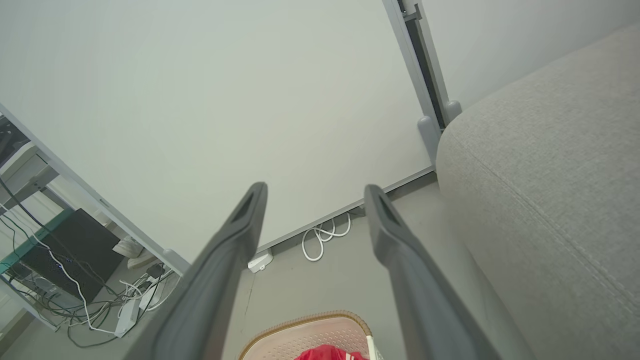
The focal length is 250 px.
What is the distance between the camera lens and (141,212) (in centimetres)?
77.7

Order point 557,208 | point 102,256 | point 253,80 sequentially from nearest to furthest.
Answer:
point 557,208
point 253,80
point 102,256

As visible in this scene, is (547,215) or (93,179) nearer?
(547,215)

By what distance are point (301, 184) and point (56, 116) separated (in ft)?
2.221

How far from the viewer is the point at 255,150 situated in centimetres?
68.5

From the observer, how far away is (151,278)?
123.5cm

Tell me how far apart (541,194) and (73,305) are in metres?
2.138

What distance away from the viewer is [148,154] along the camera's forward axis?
0.676 m

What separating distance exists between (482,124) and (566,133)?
109 mm

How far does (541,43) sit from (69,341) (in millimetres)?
2304

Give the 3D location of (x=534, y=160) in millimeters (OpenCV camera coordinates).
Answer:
(231, -18, 252)

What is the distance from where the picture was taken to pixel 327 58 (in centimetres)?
57.7

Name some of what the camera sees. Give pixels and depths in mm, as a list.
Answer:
- dark box (64,250): 1361 mm

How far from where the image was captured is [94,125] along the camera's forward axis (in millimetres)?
627

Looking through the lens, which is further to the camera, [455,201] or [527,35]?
[527,35]

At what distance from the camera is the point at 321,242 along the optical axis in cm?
84.4

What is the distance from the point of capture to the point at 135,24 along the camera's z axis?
0.518m

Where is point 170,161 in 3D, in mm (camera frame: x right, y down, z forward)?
(-419, -46, 690)
